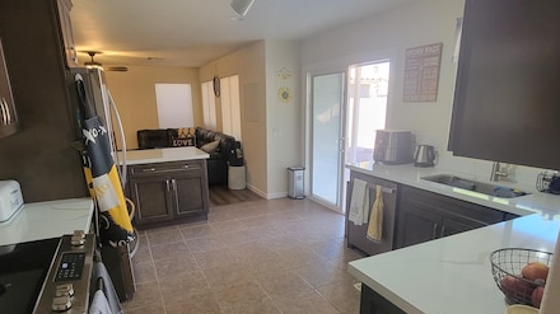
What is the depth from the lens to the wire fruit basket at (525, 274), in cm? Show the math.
Edges: (489, 259), (551, 259)
Physical size across the line of sight ≈ 18.3 cm
Apparent size = 551 - 489 = 62 px
Focal length ≈ 340 px
Depth = focal length × physical size / apparent size = 340 × 18.3 / 62 = 100.4 cm
